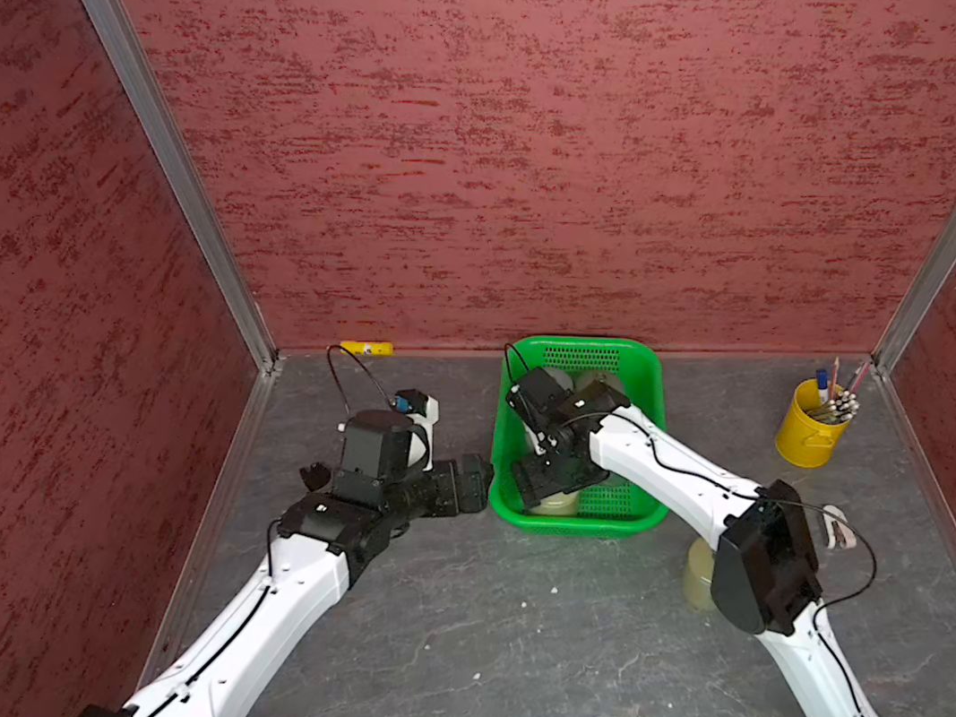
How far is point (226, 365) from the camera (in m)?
1.139
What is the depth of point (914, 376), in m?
1.193
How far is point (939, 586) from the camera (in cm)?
94.9
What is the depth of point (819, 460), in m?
1.077
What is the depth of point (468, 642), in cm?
89.1
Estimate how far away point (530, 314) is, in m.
1.196
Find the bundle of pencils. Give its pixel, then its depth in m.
(836, 404), 0.941 m
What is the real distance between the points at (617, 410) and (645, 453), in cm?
6.5
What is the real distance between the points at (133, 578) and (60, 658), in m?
0.147
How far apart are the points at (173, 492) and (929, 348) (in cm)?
127.9
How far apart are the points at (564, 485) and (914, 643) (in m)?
0.534
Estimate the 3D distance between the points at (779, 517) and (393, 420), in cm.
38.1
